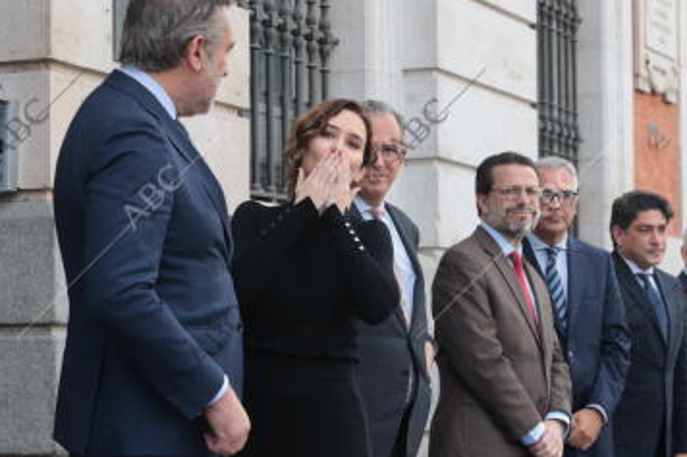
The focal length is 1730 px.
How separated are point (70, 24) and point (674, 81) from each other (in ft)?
28.4

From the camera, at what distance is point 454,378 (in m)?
6.46

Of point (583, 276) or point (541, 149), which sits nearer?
point (583, 276)

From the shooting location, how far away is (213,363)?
3993 mm

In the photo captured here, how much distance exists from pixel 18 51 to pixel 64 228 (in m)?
2.34

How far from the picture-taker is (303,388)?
4703 mm

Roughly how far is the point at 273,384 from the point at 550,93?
7688mm

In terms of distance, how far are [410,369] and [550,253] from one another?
5.23 ft

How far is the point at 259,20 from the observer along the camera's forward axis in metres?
8.45

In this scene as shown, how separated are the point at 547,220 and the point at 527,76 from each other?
10.6ft

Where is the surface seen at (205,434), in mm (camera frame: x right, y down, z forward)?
(-321, 480, 4027)

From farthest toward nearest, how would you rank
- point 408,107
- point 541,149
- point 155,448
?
point 541,149 → point 408,107 → point 155,448

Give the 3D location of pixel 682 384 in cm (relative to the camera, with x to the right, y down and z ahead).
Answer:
(153, 70, 784)

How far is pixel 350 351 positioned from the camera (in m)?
4.83

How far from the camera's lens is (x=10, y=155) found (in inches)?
250

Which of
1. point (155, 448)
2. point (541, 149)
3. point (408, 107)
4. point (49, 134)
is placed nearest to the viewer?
point (155, 448)

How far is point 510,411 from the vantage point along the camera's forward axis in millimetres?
6226

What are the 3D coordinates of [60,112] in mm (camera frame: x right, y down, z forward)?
(-1035, -424, 6337)

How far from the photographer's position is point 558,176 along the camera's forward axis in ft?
24.3

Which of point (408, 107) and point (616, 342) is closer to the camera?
point (616, 342)

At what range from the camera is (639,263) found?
792cm

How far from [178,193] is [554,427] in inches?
109

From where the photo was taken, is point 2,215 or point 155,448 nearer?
point 155,448
